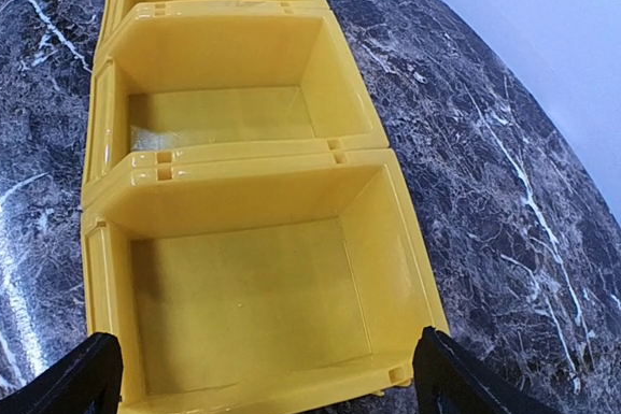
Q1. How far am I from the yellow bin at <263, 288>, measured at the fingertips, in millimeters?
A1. 133mm

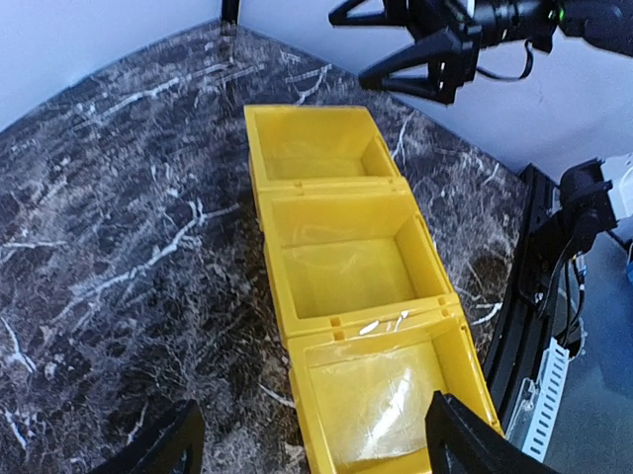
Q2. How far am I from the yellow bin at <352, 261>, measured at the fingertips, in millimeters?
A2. 256mm

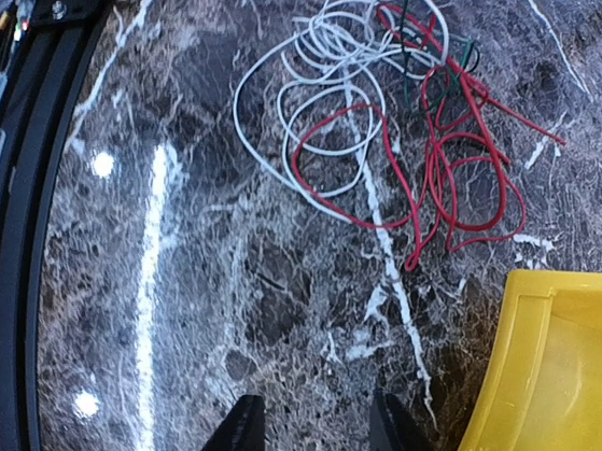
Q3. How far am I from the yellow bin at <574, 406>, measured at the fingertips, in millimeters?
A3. 222mm

